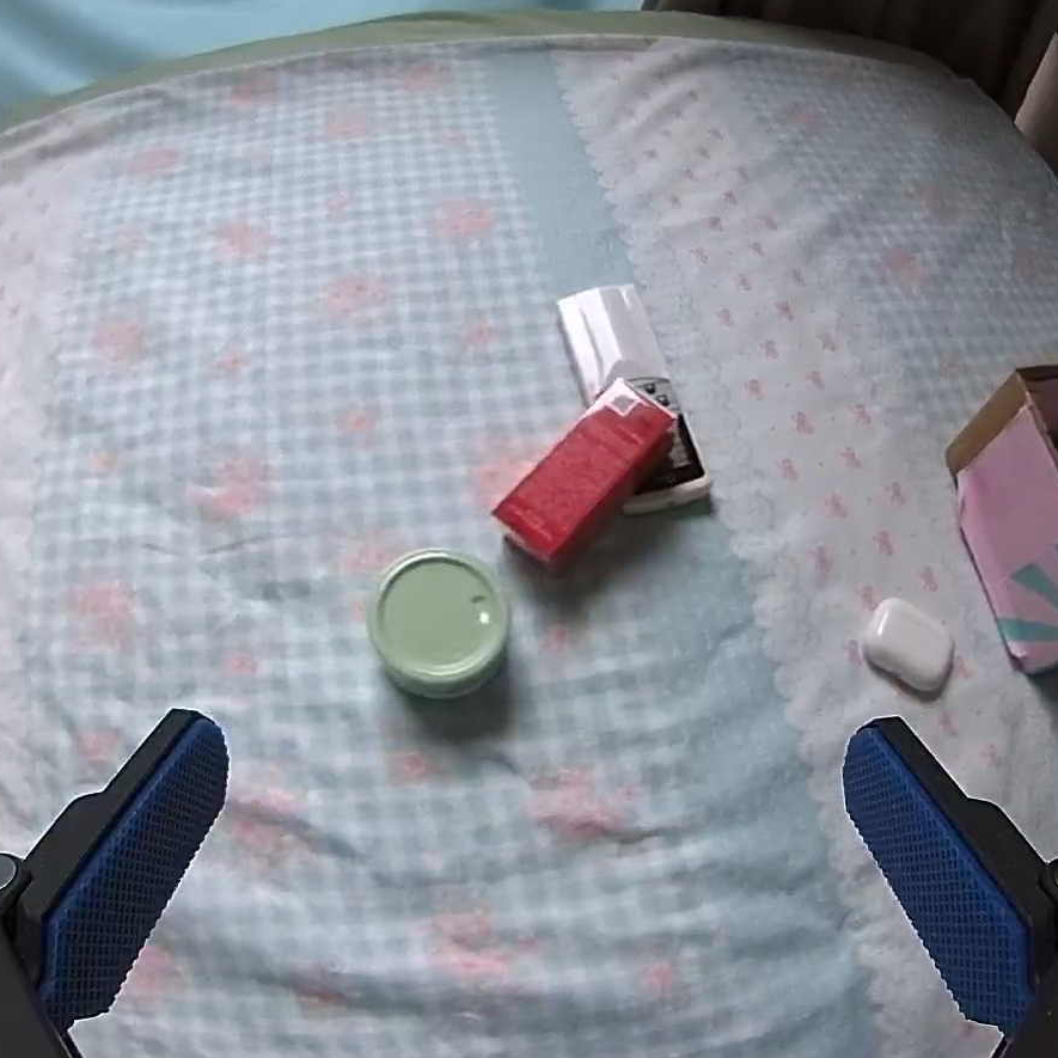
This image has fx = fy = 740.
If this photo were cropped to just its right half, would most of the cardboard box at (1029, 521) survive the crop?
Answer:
yes
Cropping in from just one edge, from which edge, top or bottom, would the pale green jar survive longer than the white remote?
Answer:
top
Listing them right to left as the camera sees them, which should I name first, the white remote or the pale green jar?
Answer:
the white remote
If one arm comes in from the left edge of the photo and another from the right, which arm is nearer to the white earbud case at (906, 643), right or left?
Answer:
right
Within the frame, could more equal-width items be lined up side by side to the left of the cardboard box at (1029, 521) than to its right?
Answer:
yes
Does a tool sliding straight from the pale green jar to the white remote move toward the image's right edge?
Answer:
yes
